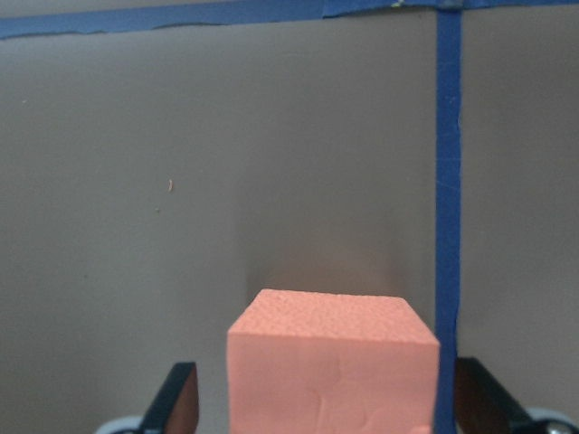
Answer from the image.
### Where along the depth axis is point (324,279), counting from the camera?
17.6 centimeters

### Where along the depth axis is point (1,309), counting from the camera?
19.1 centimeters

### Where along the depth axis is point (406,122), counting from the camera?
17.0 centimeters

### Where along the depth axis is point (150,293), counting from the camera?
18.4 centimeters

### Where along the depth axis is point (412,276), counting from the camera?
17.2 centimeters

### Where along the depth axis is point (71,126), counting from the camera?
18.5 centimeters

